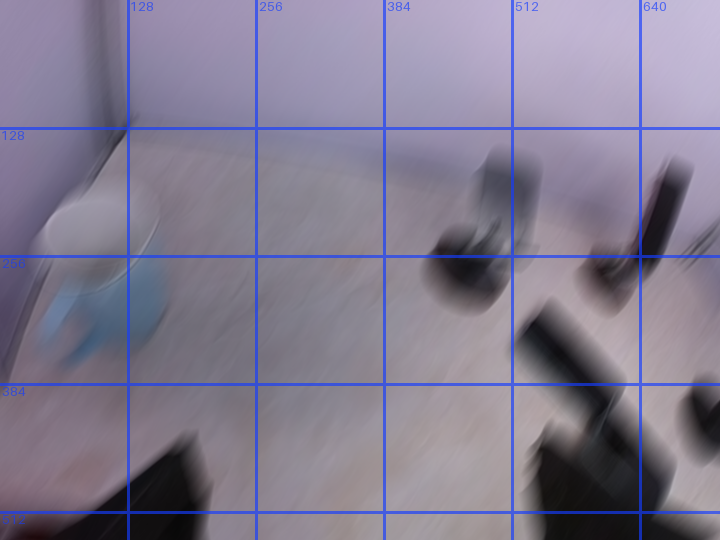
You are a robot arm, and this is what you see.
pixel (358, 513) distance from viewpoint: 25.8 cm
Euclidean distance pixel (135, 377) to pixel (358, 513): 20.1 cm
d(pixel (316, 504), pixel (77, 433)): 19.0 cm
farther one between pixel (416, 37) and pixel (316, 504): Pixel (416, 37)
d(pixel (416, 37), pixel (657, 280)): 57.2 cm
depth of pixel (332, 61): 42.9 cm
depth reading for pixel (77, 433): 22.9 cm
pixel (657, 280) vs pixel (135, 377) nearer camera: Pixel (135, 377)
